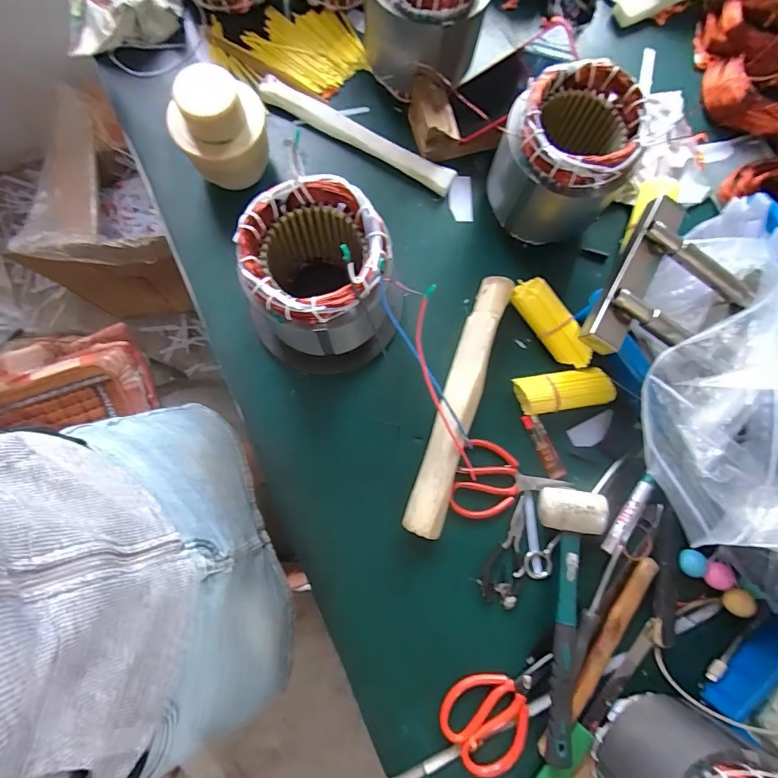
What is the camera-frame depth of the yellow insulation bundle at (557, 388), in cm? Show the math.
Edge pixels: (515, 397), (613, 383)
Real span across the view ≈ 12.7 cm
Span in pixels = √((613 − 515)² + (397 − 383)²) = 99 px
Focal length ≈ 440 px
Depth = focal length × real span ÷ span in pixels = 440 × 12.7 ÷ 99 = 56.4 cm
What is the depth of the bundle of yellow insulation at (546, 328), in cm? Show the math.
Edge pixels: (520, 281), (585, 367)
Real span across the view ≈ 14.2 cm
Span in pixels = √((585 − 520)² + (367 − 281)²) = 108 px
Depth = focal length × real span ÷ span in pixels = 440 × 14.2 ÷ 108 = 57.9 cm
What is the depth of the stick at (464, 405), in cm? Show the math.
Edge pixels: (496, 276), (418, 536)
Real span across the view ≈ 34.1 cm
Span in pixels = √((496 − 418)² + (536 − 276)²) = 271 px
Depth = focal length × real span ÷ span in pixels = 440 × 34.1 ÷ 271 = 55.4 cm
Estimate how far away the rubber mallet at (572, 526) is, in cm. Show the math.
Edge pixels: (568, 488), (568, 767)
Real span across the view ≈ 32.1 cm
Span in pixels = 767 − 488 = 279 px
Depth = focal length × real span ÷ span in pixels = 440 × 32.1 ÷ 279 = 50.6 cm
